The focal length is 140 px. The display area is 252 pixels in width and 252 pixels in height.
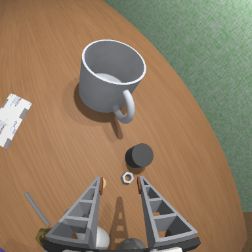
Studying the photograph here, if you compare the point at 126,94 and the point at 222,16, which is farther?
the point at 222,16

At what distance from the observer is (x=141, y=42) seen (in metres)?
0.34

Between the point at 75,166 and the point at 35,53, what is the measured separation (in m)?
0.25

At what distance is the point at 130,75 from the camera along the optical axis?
0.743 feet

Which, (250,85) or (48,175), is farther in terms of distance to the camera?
(250,85)

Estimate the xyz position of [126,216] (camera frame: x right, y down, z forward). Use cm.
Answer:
(0.3, 13.7, 17.8)

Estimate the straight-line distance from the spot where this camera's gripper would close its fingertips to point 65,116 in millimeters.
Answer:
133

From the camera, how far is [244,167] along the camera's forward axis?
1.232 feet

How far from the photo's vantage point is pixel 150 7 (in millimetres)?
420

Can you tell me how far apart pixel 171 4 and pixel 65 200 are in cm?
64.3

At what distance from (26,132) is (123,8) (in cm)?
73.0

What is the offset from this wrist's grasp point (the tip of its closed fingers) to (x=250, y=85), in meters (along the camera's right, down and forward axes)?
(0.386, -0.173, 0.154)

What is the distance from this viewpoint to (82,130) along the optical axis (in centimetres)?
20.2

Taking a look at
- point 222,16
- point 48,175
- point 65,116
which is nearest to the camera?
point 48,175

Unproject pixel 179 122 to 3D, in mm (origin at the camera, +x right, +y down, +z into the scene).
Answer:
(113, -6, 275)

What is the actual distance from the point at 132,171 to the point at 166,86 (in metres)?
0.21

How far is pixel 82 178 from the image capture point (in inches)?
6.98

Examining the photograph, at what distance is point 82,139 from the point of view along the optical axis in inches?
7.76

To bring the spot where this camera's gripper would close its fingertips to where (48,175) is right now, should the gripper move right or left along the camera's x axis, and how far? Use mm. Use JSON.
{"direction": "left", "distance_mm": 103}

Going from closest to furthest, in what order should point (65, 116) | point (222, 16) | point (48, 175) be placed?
point (48, 175) < point (65, 116) < point (222, 16)

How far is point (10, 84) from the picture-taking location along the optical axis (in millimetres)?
179

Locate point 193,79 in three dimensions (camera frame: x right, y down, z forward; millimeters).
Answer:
(255, -175, 454)

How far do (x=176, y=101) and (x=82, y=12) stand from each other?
1.312 ft

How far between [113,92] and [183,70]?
1.385ft

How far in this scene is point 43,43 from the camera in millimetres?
232
